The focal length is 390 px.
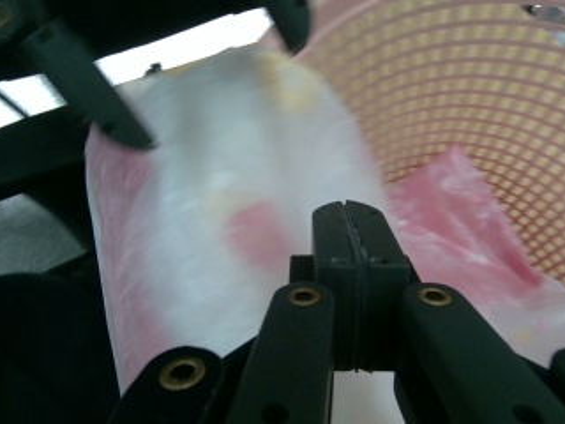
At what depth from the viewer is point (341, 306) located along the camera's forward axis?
0.079 meters

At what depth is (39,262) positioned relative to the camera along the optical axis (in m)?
1.117

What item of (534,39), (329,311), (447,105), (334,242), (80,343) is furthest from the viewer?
(80,343)

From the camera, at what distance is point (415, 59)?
0.241 meters

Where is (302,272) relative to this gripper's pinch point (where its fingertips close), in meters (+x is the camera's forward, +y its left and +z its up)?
(-0.020, 0.012, -0.008)

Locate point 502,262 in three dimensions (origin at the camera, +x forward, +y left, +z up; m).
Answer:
(0.276, -0.165, -0.038)

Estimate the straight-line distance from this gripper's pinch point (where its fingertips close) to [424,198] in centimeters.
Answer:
20.9

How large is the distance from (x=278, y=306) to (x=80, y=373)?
0.388 meters

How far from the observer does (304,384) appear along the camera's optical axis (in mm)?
52

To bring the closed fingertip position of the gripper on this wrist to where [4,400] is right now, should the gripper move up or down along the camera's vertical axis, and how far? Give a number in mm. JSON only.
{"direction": "down", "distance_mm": 160}

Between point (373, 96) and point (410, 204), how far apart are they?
95 millimetres

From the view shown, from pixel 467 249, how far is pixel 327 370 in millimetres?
264

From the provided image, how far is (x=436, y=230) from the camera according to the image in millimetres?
292

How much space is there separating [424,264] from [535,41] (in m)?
0.161

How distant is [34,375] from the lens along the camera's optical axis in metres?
0.377

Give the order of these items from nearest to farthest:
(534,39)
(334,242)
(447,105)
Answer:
(334,242)
(534,39)
(447,105)

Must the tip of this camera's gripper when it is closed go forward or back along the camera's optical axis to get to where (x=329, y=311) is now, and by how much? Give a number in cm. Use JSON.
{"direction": "back", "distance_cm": 4.4}

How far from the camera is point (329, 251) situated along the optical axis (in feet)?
0.278

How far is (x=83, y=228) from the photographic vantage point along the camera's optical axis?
575 millimetres

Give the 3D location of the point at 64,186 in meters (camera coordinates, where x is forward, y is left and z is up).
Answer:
(0.496, 0.270, 0.032)

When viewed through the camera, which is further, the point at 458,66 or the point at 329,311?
the point at 458,66

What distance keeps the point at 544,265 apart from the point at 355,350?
10.71 inches

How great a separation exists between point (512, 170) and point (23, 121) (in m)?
0.526

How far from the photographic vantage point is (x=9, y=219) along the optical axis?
119.7cm

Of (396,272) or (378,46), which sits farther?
(378,46)

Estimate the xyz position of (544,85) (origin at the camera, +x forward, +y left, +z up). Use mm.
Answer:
(235, -170, 82)

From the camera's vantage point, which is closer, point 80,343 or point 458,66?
point 458,66
